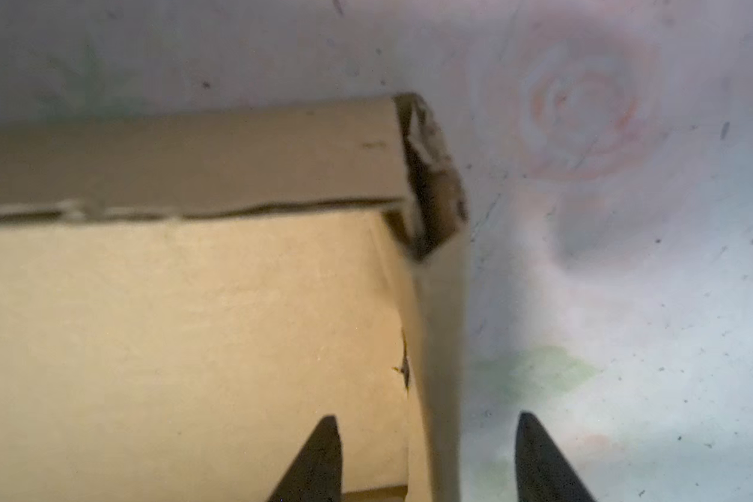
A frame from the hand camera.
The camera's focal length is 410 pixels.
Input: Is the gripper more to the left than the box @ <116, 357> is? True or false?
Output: false
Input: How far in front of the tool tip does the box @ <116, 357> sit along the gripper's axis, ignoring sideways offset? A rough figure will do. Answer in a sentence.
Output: In the gripper's forward direction, the gap from the tips to the box @ <116, 357> measures 25 millimeters.
